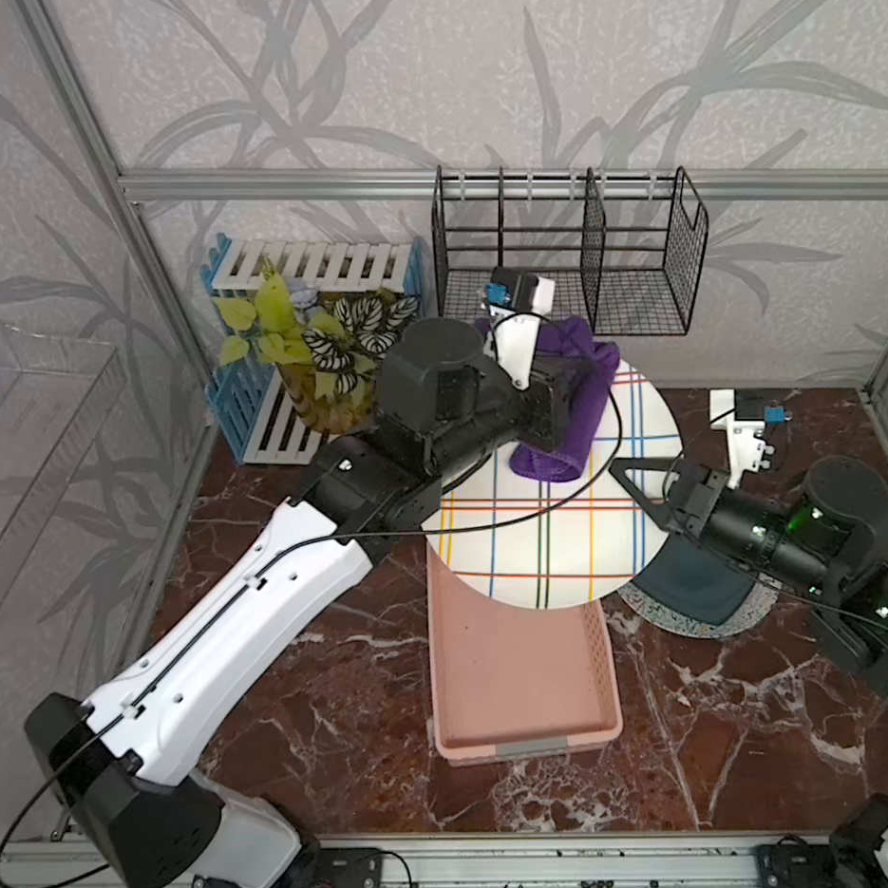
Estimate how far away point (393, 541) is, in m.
0.485
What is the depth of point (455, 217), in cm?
102.3
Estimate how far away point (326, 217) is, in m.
1.016
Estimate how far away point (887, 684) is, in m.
0.514
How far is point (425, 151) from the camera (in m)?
0.946
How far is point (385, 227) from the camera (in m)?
1.033
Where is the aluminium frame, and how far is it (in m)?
(562, 182), 0.938 m
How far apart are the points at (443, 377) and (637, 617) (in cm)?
59.2
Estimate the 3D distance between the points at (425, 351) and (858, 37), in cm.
74.3
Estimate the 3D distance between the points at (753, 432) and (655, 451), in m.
0.087
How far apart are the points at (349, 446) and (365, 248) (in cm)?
62.1
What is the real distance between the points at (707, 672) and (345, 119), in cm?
86.1
